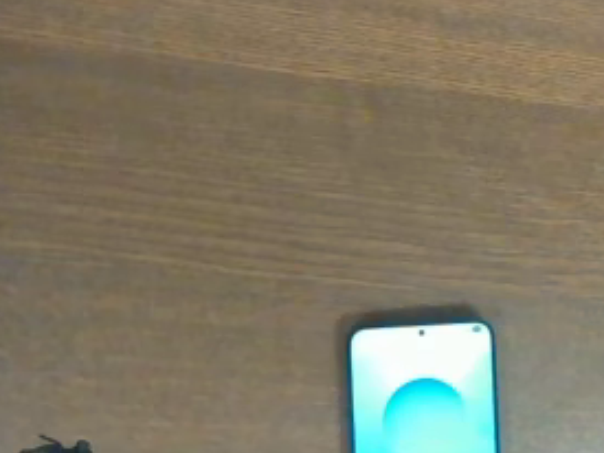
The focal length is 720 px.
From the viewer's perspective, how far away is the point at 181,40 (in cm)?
37.2

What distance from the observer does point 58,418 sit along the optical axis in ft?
1.178

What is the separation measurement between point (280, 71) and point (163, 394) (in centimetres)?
16.9

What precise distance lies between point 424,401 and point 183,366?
4.70 inches

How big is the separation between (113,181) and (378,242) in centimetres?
13.2

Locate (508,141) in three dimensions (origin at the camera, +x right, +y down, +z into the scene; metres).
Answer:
(0.110, -0.045, 0.370)

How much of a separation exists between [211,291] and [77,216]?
72mm

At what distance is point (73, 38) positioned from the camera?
0.371 meters

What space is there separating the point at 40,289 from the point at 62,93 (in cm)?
9.4

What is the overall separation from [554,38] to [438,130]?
0.085 m

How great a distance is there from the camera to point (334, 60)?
0.372 meters

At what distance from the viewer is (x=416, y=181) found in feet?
1.208

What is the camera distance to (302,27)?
373 mm

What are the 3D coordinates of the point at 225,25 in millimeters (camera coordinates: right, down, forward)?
(-36, -101, 372)

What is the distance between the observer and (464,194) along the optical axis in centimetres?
36.8

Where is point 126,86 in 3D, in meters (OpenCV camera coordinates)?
(-0.083, -0.068, 0.370)

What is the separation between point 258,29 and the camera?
1.222 ft

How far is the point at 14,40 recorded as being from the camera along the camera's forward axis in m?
0.371
